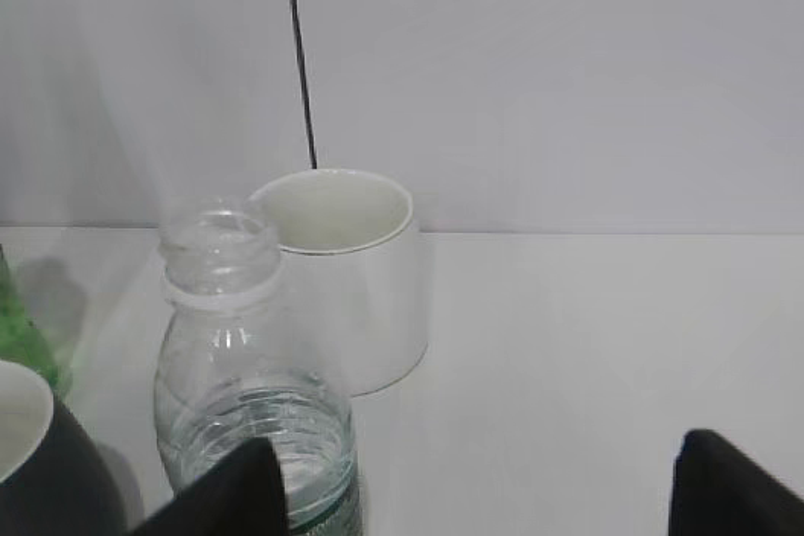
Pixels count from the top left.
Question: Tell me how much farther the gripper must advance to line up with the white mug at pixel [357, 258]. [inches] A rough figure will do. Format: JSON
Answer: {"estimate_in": 9}

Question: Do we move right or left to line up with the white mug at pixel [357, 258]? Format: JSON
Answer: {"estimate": "left"}

